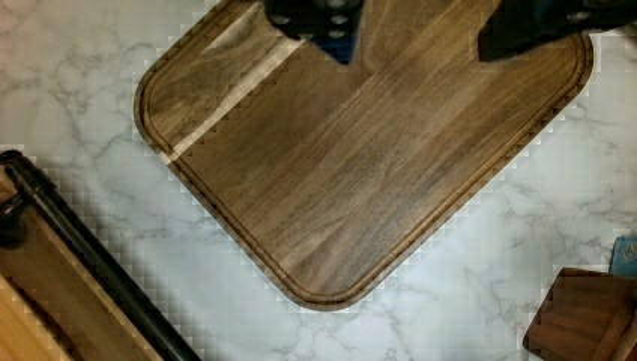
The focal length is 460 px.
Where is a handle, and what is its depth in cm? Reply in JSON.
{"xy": [90, 254], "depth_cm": 37.7}
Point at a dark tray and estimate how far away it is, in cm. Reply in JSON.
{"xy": [353, 158], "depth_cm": 44.9}
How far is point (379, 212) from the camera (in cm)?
44.1
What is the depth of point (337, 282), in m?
0.43
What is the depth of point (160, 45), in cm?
48.5
